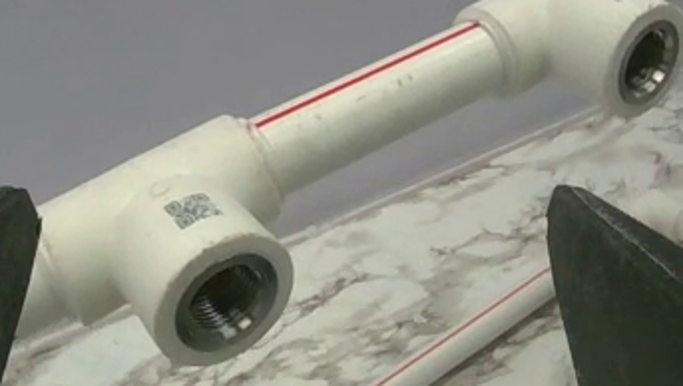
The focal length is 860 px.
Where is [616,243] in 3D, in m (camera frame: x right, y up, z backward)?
(0.037, -0.007, -0.119)

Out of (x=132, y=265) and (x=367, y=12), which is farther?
(x=367, y=12)

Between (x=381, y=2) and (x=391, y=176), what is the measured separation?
18.2cm

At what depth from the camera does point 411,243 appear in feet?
2.581

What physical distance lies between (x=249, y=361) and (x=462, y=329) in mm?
171

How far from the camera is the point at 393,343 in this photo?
69.9 centimetres

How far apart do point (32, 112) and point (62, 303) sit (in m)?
0.465

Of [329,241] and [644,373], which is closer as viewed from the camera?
[644,373]

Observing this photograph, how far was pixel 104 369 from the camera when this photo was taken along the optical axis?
2.364ft

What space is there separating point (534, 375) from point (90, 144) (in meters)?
0.383

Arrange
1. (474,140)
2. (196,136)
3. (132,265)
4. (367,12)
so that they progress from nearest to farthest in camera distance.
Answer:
(132,265) < (196,136) < (367,12) < (474,140)

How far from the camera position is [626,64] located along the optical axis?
0.270 meters

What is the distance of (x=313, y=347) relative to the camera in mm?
706

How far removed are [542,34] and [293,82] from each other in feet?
1.578

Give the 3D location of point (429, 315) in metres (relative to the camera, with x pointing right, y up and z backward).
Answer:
(0.071, -0.097, -0.717)

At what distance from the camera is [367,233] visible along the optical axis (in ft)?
2.644

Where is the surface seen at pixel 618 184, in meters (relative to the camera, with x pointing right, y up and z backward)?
(0.257, 0.010, -0.809)

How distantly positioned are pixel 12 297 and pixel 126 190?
0.090 m

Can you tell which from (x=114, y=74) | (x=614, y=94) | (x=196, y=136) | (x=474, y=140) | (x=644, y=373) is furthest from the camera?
(x=474, y=140)

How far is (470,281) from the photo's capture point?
740 millimetres

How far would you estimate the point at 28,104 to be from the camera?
63.9cm

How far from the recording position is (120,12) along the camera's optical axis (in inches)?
24.87
